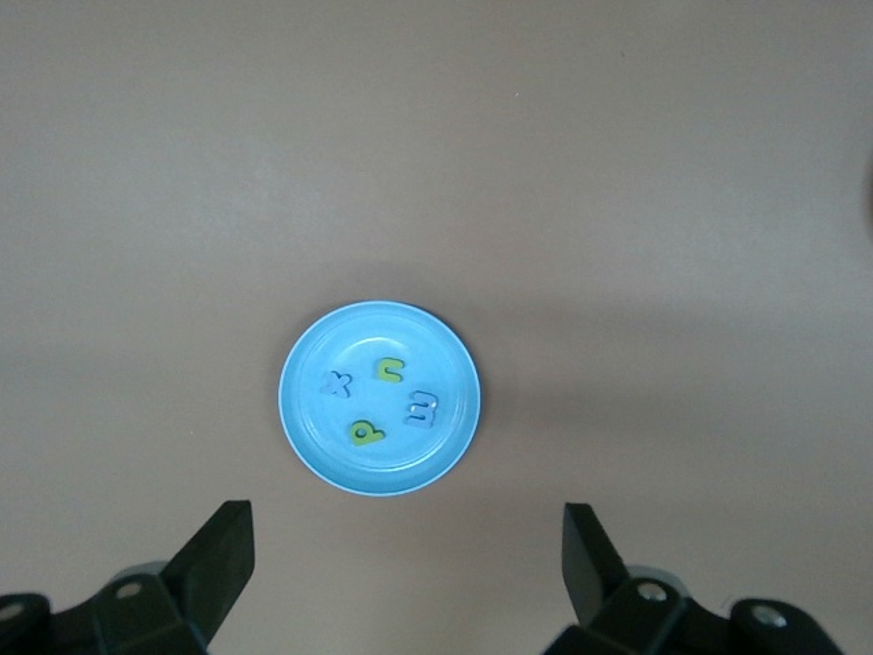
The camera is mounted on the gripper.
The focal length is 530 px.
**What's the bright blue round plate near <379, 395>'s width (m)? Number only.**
0.20

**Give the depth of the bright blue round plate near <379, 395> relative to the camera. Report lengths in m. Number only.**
0.55

